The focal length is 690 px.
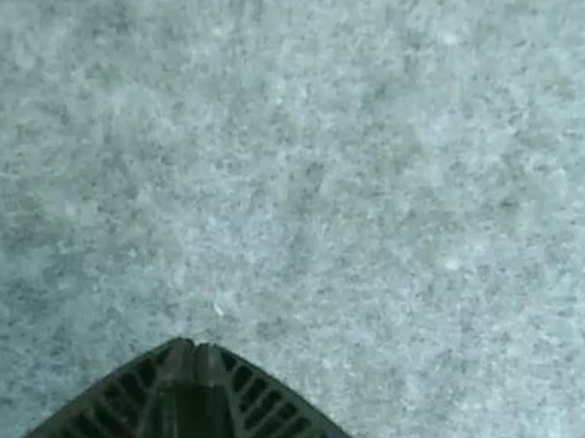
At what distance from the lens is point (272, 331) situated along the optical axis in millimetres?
138

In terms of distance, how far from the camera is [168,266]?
0.443 feet

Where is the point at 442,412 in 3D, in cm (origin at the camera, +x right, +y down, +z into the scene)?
(3.1, 4.0, 14.3)

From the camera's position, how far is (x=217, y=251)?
0.450ft

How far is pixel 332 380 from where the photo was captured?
0.139m

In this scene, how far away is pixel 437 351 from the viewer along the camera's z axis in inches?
5.67

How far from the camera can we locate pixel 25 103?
133mm

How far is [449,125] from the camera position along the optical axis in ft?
0.491

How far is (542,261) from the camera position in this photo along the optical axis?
5.93 inches

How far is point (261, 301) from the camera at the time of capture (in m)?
0.138

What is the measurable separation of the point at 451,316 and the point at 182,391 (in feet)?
0.206

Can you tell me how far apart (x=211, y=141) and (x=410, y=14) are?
0.051 meters

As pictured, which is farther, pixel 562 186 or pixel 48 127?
pixel 562 186

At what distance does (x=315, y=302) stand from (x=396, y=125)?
4.1 cm

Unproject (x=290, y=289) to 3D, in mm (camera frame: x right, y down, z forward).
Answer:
(0, 14, 139)

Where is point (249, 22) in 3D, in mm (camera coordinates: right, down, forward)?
(-9, -41, 144)

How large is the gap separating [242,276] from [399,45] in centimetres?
6.0

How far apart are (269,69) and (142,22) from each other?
27mm

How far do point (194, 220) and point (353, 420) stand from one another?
52 mm
